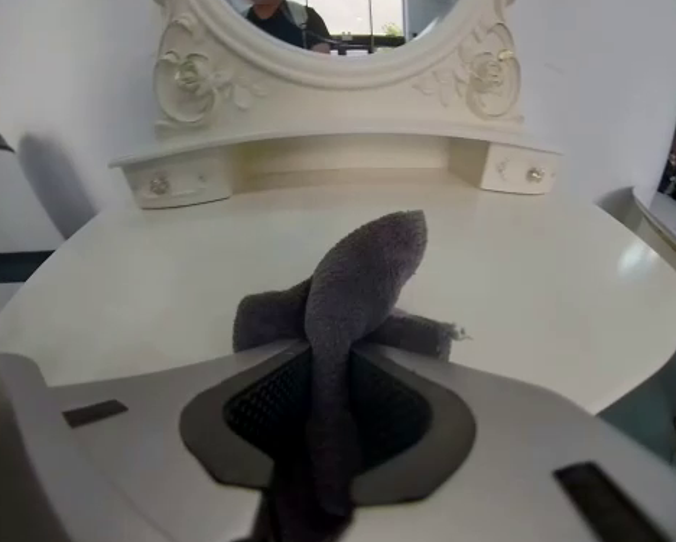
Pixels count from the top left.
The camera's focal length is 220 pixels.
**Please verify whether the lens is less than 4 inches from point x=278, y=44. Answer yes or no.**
No.

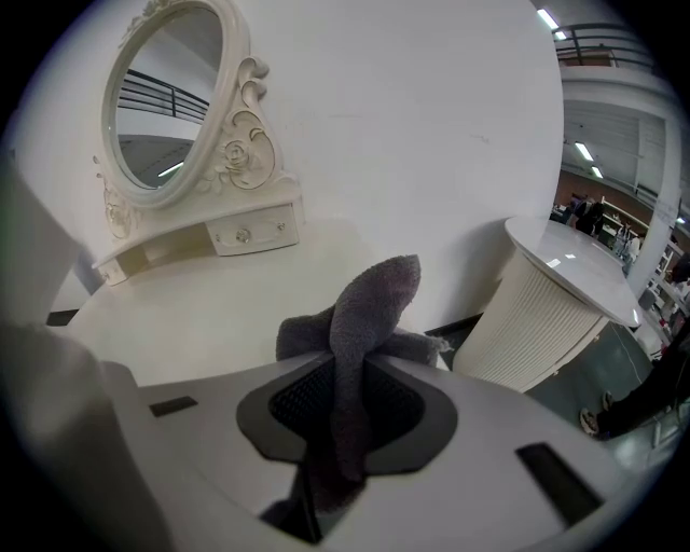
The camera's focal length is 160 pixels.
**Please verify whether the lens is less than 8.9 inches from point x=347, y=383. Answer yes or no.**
Yes.

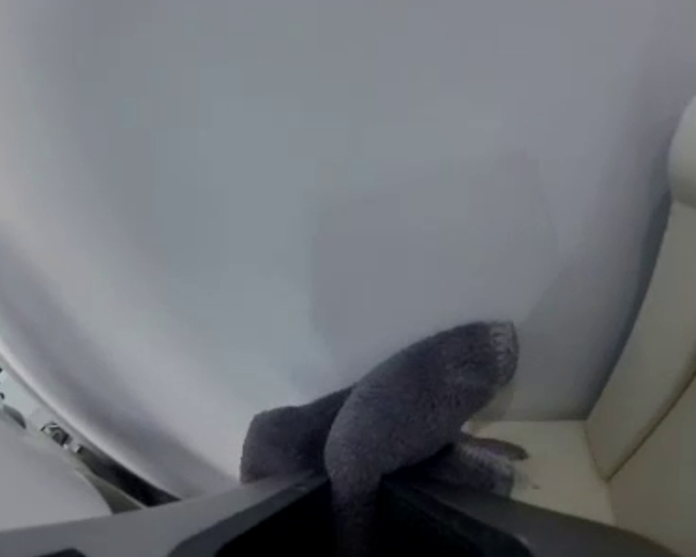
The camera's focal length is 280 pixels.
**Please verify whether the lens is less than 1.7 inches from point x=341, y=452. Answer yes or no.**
No.

